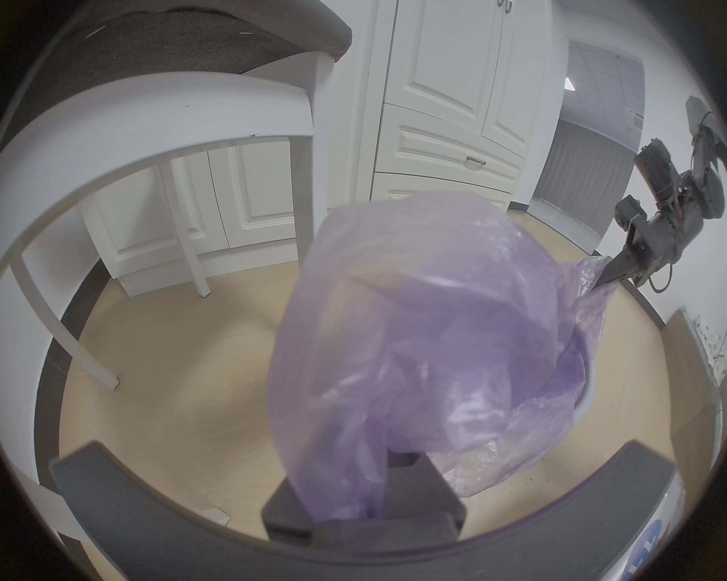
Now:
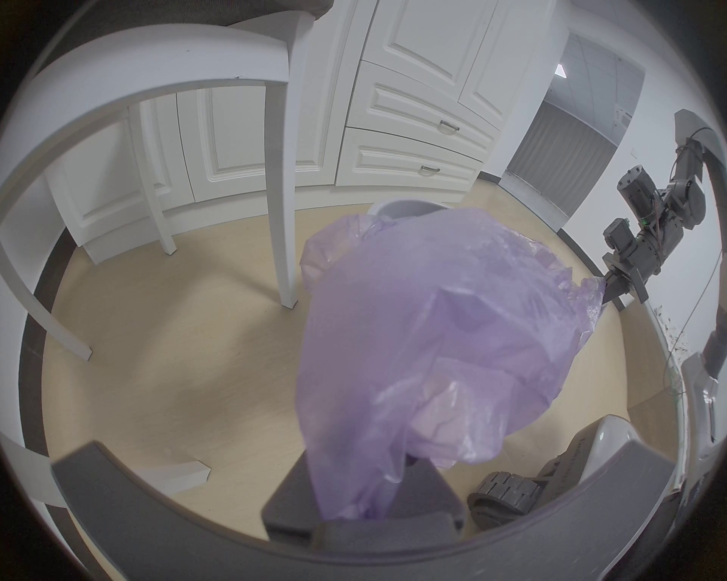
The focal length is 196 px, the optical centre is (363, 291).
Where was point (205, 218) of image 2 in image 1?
[239, 263]
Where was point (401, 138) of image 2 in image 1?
[429, 178]
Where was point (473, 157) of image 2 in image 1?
[501, 190]
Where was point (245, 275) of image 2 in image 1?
[277, 323]
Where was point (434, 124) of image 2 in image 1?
[461, 161]
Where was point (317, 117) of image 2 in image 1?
[345, 164]
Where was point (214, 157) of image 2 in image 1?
[247, 205]
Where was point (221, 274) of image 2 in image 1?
[253, 321]
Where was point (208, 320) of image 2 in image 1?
[238, 368]
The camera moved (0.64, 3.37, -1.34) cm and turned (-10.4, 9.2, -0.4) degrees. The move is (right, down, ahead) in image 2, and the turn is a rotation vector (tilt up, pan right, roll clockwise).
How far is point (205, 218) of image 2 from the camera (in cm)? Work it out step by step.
In image 1: (239, 263)
Lens distortion: too large to triangulate
Depth ≈ 43.2 cm
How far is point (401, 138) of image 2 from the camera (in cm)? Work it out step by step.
In image 1: (429, 178)
Lens distortion: too large to triangulate
Depth ≈ 51.9 cm
